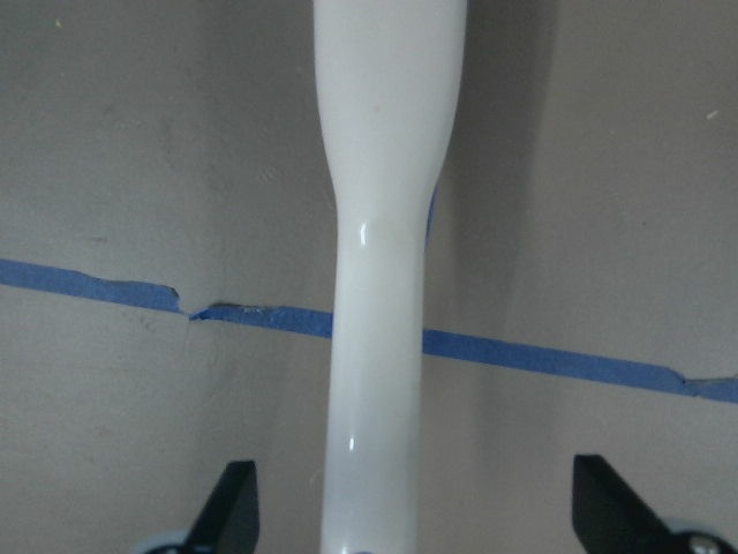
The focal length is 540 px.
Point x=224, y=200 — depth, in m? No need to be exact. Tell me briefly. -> The range from the camera to point x=224, y=200 is 0.19 m.
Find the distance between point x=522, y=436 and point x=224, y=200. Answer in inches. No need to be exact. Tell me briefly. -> The 3D distance between point x=522, y=436 and point x=224, y=200 comes to 6 in.
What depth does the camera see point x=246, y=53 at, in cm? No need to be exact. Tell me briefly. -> Point x=246, y=53 sits 18 cm from the camera.
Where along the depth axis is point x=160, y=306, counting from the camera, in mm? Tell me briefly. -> The camera is separated from point x=160, y=306 by 202 mm.
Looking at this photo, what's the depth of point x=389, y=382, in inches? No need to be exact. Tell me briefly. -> Seen from the camera, point x=389, y=382 lies at a depth of 5 in.
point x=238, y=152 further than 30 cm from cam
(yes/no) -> No
